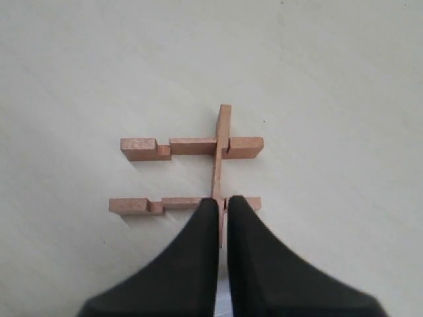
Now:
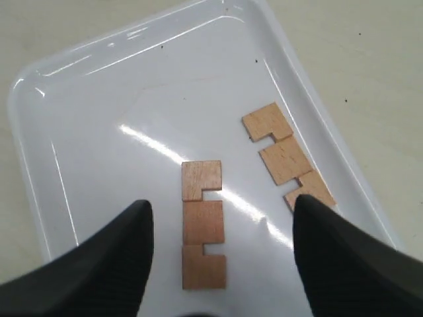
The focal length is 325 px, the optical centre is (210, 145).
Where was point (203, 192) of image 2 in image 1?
out of view
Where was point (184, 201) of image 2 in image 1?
out of view
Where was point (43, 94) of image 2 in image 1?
out of view
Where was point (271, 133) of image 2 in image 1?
out of view
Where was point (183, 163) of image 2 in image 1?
out of view
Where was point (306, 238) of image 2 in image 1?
on the gripper
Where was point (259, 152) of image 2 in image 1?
out of view
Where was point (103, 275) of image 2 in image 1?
on the gripper
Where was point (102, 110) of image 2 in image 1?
out of view
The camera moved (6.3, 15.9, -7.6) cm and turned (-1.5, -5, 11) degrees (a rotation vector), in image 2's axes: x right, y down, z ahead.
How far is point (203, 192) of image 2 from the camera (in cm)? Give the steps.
Match in image 1: out of view, so can't triangulate
Depth by eye ≈ 21.0 cm
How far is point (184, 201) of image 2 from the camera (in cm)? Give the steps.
Match in image 1: out of view, so can't triangulate
Depth by eye ≈ 20.6 cm
